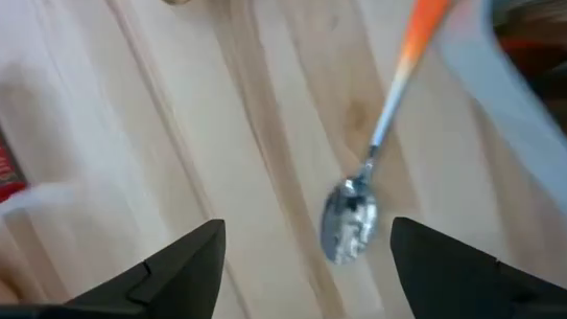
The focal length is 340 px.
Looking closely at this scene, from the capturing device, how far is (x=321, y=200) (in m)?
0.230

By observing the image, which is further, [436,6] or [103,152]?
[103,152]

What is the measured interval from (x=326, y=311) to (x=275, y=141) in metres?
0.132

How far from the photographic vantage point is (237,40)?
214mm

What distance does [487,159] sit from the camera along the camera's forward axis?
21.0 cm

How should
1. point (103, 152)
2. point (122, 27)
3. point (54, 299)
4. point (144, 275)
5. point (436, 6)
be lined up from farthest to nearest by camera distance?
1. point (54, 299)
2. point (103, 152)
3. point (122, 27)
4. point (436, 6)
5. point (144, 275)

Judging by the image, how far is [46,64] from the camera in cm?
23.4

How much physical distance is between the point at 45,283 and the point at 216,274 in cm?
26.9

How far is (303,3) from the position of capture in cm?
20.5

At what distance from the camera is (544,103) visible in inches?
7.65

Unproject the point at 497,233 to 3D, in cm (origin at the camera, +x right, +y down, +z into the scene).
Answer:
(13.9, 4.8, 21.9)

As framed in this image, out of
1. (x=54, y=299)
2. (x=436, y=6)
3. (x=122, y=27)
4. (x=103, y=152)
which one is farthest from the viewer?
(x=54, y=299)

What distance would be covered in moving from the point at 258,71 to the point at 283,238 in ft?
0.379

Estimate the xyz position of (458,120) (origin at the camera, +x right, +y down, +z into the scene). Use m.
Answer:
(0.106, -0.023, 0.207)

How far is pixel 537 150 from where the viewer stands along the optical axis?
0.185 metres

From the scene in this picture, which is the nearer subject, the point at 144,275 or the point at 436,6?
the point at 144,275

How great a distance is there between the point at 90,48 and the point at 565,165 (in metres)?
0.284

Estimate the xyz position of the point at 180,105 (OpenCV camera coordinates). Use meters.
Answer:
(-0.070, -0.036, 0.228)

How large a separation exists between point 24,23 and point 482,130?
30.8 centimetres

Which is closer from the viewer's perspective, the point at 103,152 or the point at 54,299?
the point at 103,152

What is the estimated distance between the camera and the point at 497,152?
208mm

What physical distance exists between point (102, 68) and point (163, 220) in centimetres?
11.4

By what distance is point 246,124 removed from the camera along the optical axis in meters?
0.225
